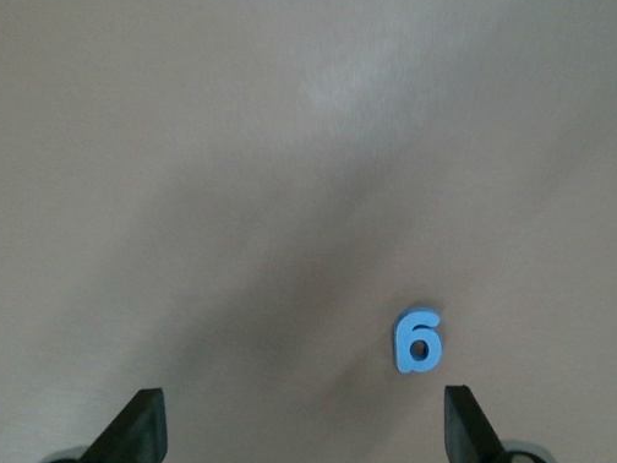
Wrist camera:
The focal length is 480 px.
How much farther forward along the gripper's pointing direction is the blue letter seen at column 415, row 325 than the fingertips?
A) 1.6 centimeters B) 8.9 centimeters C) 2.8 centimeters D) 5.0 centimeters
B) 8.9 centimeters
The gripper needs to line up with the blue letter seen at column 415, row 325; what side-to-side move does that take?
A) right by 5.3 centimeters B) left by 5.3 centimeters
A) right by 5.3 centimeters
